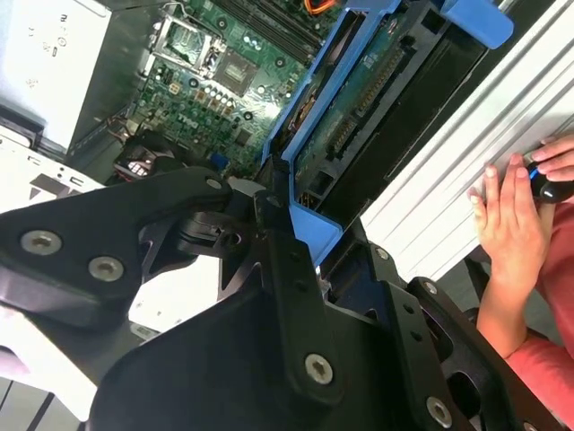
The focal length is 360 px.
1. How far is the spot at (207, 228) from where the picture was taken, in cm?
Looks like 10.9 centimetres.
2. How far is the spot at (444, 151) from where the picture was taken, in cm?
Looks like 48.8 centimetres.
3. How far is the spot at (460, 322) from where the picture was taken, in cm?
Looks like 10.8 centimetres.
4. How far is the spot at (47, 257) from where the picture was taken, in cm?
Looks like 6.5 centimetres.
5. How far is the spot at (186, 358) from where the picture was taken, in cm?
Looks like 6.5 centimetres.
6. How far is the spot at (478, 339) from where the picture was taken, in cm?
Looks like 10.4 centimetres.
